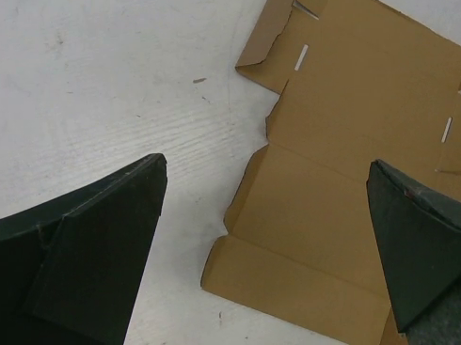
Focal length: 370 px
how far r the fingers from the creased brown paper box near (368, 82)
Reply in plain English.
Right now, the creased brown paper box near (368, 82) is 25.9 cm from the gripper tips.

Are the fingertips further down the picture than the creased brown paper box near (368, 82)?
Yes.

